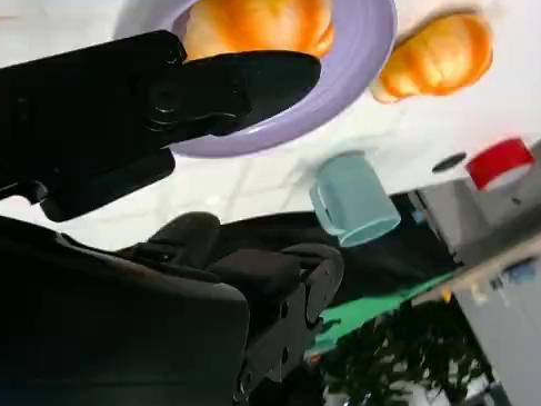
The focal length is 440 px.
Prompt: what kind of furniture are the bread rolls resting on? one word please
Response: table

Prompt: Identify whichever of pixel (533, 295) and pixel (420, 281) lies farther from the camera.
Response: pixel (533, 295)

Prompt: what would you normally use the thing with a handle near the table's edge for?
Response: it's normally used for drinking things like coffee or tea.

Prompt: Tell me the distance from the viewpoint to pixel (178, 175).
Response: around 0.439 m

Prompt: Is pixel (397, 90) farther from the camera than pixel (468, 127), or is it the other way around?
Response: pixel (468, 127)

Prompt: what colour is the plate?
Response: the plate is light purple.

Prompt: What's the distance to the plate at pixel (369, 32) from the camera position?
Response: around 0.322 m

